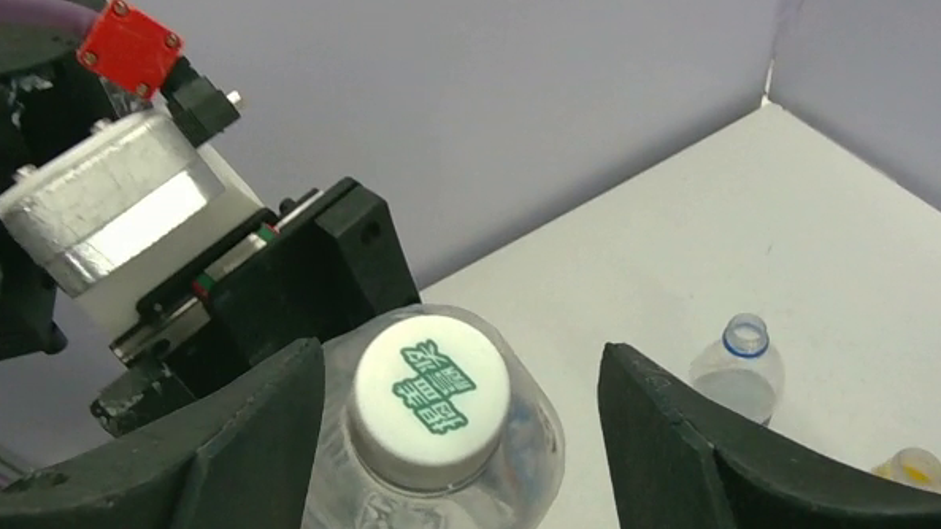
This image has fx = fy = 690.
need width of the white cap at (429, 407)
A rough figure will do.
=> Around 35 millimeters
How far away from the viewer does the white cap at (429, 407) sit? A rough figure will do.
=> Around 153 millimeters
